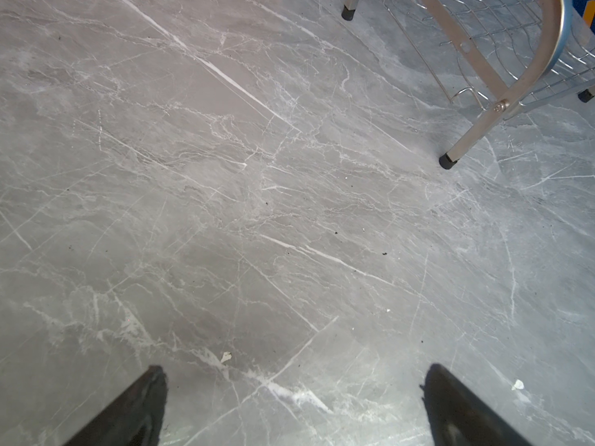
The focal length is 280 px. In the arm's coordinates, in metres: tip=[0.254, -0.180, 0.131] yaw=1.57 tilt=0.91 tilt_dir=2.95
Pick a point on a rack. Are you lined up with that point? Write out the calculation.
Rack: pixel (467, 141)
Going straight down, the gripper lands at: (261, 367)
Error right in the picture ≈ 0.192 m
Error up in the picture ≈ 0.190 m
Picture right, in the arm's axes = (cos(yaw), sin(yaw)) = (cos(1.57), sin(1.57)) = (0.001, 1.000)
Picture up, in the arm's axes = (-sin(yaw), cos(yaw)) = (-1.000, 0.001)
Move = error right × picture right + error up × picture up = 0.192 × (0.001, 1.000) + 0.190 × (-1.000, 0.001) = (-0.190, 0.192) m
Goal = tip + move = (0.254, -0.180) + (-0.190, 0.192) = (0.064, 0.012) m
Length of the move = √((-0.190)² + 0.192²) = 0.270 m
Lined up (within 0.02 m)? 0.270 ≥ 0.02, so no
